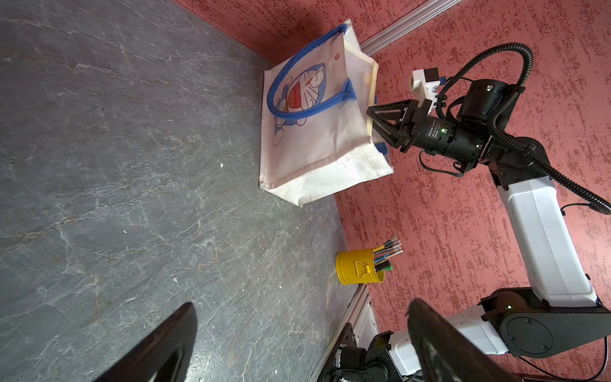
Does the canvas bag seen at (314, 139) lie farther from the camera than the spot at pixel (80, 130)? yes
What's the distance to the spot at pixel (167, 301) from the camera position in cm? 25.9 centimeters
Of the two, the spot at pixel (393, 34) and the spot at pixel (374, 332), which is closest to the camera? the spot at pixel (393, 34)
hey which is further back, the spot at pixel (406, 74) or the spot at pixel (432, 91) the spot at pixel (406, 74)
